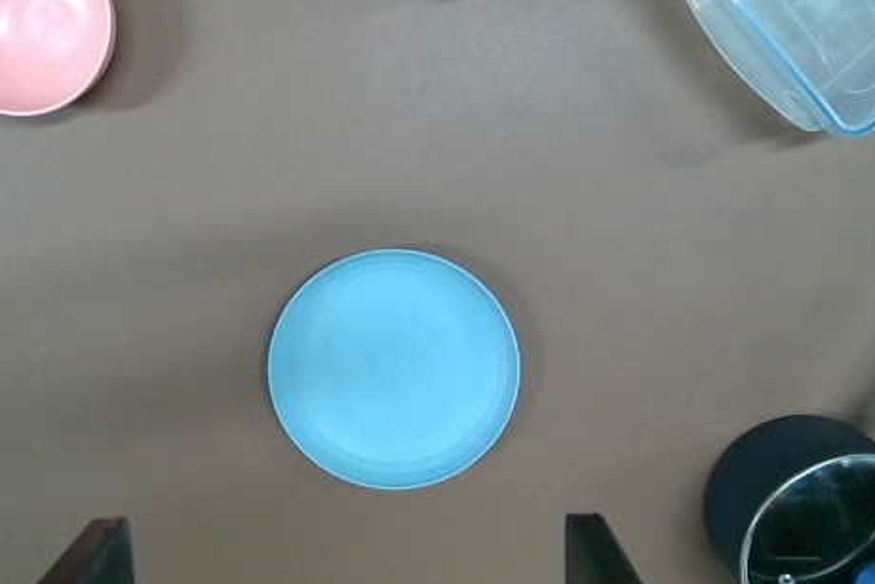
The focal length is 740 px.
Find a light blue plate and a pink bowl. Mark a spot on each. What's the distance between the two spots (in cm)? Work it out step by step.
Light blue plate: pixel (392, 354), depth ≈ 60.2 cm
Pink bowl: pixel (18, 25), depth ≈ 54.8 cm
Offset in the image plane ≈ 37.8 cm
Depth offset = 60.2 - 54.8 = 5.4 cm
Straight-line distance = sqrt(offset in the image plane^2 + depth offset^2) = sqrt(37.8^2 + 5.4^2) = 38.2 cm
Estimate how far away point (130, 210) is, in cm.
58.7
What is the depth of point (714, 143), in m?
0.568
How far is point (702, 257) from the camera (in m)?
0.584
